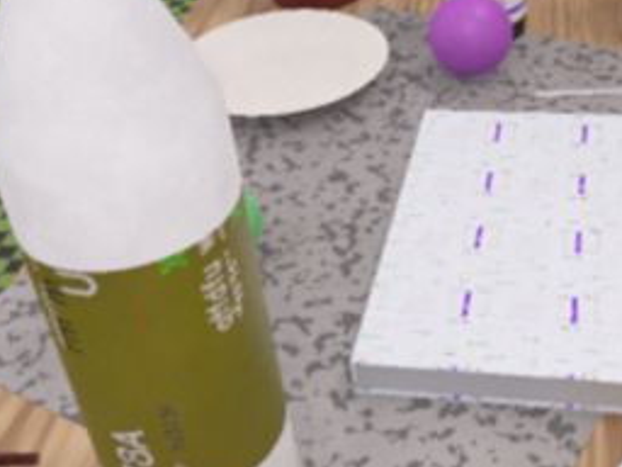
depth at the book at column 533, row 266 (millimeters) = 498
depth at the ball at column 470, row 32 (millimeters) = 651
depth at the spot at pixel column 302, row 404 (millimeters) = 474
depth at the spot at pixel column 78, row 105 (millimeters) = 298
